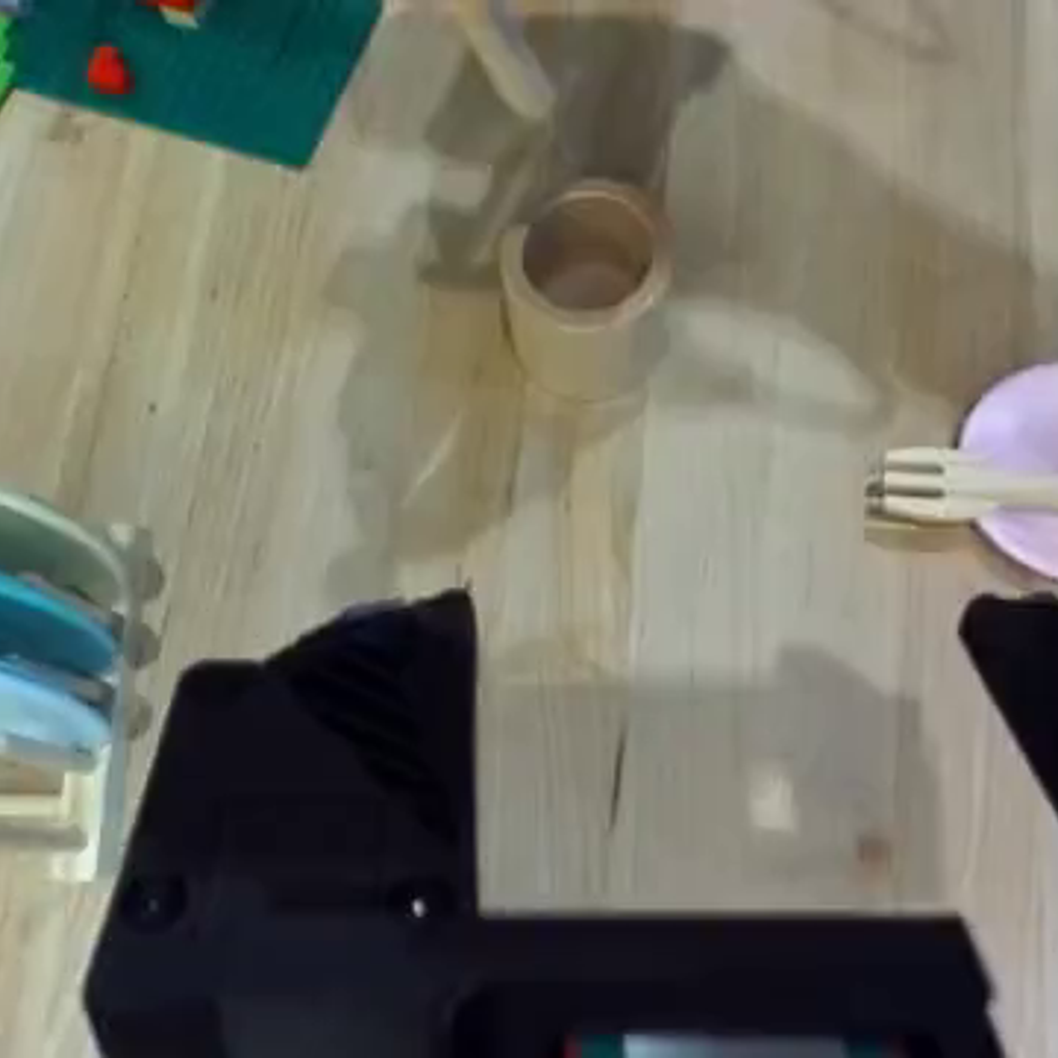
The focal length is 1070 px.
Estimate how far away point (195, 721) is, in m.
0.13
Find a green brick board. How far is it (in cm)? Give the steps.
Position in the image: (183, 45)
Endpoints: (19, 83), (345, 83)
Span in the image = 345 - 19 = 326 px
True span ≈ 14.7 cm
Depth = focal length · true span / span in the image = 1070 · 14.7 / 326 = 48.2 cm
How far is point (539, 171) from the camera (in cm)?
43.4
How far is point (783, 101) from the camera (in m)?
0.43
